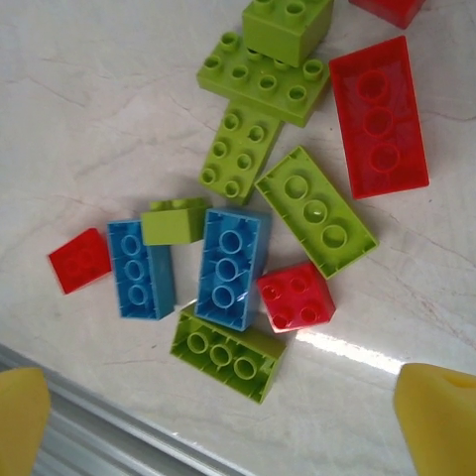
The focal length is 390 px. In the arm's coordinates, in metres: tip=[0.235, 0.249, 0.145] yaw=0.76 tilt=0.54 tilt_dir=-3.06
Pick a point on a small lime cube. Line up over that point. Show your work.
Small lime cube: pixel (177, 221)
Where the gripper would land: (317, 280)
Error right in the picture ~ -0.073 m
Error up in the picture ~ 0.029 m
Picture right, in the arm's axes = (cos(yaw), sin(yaw)) = (cos(0.76), sin(0.76)) = (0.725, 0.689)
Picture up, in the arm's axes = (-sin(yaw), cos(yaw)) = (-0.689, 0.725)
Move = error right * picture right + error up * picture up = -0.073 * (0.725, 0.689) + 0.029 * (-0.689, 0.725) = (-0.073, -0.029) m
New position = tip + move = (0.235, 0.249) + (-0.073, -0.029) = (0.162, 0.220) m
Distance to move = sqrt((-0.073)**2 + (-0.029)**2) = 0.079 m
Already lined up (within 0.02 m)? 0.079 >= 0.02, so no
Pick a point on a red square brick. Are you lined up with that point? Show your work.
Red square brick: pixel (297, 296)
Where the gripper would land: (317, 280)
Error right in the picture ~ -0.010 m
Error up in the picture ~ -0.009 m
Picture right, in the arm's axes = (cos(yaw), sin(yaw)) = (cos(0.76), sin(0.76)) = (0.725, 0.689)
Picture up, in the arm's axes = (-sin(yaw), cos(yaw)) = (-0.689, 0.725)
Move = error right * picture right + error up * picture up = -0.010 * (0.725, 0.689) + (-0.009) * (-0.689, 0.725) = (-0.001, -0.013) m
New position = tip + move = (0.235, 0.249) + (-0.001, -0.013) = (0.234, 0.236) m
Distance to move = sqrt((-0.001)**2 + (-0.013)**2) = 0.013 m
Lined up (within 0.02 m)? 0.013 < 0.02, so yes
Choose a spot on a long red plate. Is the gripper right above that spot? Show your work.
Long red plate: pixel (379, 118)
Where the gripper would land: (317, 280)
Error right in the picture ~ 0.028 m
Error up in the picture ~ 0.077 m
Picture right, in the arm's axes = (cos(yaw), sin(yaw)) = (cos(0.76), sin(0.76)) = (0.725, 0.689)
Picture up, in the arm's axes = (-sin(yaw), cos(yaw)) = (-0.689, 0.725)
Move = error right * picture right + error up * picture up = 0.028 * (0.725, 0.689) + 0.077 * (-0.689, 0.725) = (-0.033, 0.075) m
New position = tip + move = (0.235, 0.249) + (-0.033, 0.075) = (0.202, 0.324) m
Distance to move = sqrt((-0.033)**2 + 0.075**2) = 0.082 m
Lined up (within 0.02 m)? 0.082 >= 0.02, so no
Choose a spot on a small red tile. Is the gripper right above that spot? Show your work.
Small red tile: pixel (80, 260)
Where the gripper would land: (317, 280)
Error right in the picture ~ -0.158 m
Error up in the picture ~ 0.000 m
Picture right, in the arm's axes = (cos(yaw), sin(yaw)) = (cos(0.76), sin(0.76)) = (0.725, 0.689)
Picture up, in the arm's axes = (-sin(yaw), cos(yaw)) = (-0.689, 0.725)
Move = error right * picture right + error up * picture up = -0.158 * (0.725, 0.689) + 0.000 * (-0.689, 0.725) = (-0.115, -0.109) m
New position = tip + move = (0.235, 0.249) + (-0.115, -0.109) = (0.120, 0.140) m
Distance to move = sqrt((-0.115)**2 + (-0.109)**2) = 0.158 m
Lined up (within 0.02 m)? 0.158 >= 0.02, so no
